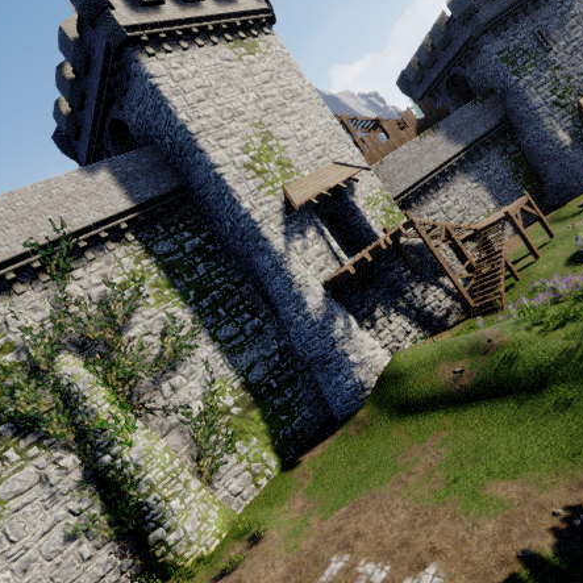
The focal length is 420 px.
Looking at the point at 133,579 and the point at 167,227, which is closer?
the point at 133,579

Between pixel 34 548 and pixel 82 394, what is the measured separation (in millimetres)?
5205

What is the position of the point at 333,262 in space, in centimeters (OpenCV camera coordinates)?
(208, -140, 2120)

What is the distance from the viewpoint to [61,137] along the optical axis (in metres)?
26.5

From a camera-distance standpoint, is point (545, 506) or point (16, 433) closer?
point (545, 506)

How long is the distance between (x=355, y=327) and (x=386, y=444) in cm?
559

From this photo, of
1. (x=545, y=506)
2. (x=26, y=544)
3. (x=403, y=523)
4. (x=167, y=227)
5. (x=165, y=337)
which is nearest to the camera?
(x=545, y=506)

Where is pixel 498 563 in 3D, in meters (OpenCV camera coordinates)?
(4.14, 5.48, 8.28)

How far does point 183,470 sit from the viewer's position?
1645 centimetres

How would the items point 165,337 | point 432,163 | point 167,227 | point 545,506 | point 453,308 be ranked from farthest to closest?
1. point 432,163
2. point 453,308
3. point 167,227
4. point 165,337
5. point 545,506

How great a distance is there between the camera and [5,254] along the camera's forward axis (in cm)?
1607

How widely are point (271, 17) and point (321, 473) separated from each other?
24738 millimetres

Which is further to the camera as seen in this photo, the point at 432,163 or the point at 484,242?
the point at 432,163

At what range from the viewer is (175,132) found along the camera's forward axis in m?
19.9

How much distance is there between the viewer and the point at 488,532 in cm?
918

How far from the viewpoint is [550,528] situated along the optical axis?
840cm

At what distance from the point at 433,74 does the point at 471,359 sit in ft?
102

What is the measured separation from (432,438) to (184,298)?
12.2m

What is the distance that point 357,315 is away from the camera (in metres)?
21.3

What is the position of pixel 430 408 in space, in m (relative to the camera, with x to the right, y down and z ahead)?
(5.25, 4.46, 15.81)

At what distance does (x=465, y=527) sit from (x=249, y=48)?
79.5ft

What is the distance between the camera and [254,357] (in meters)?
20.5

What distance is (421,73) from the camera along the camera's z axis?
38.5 meters
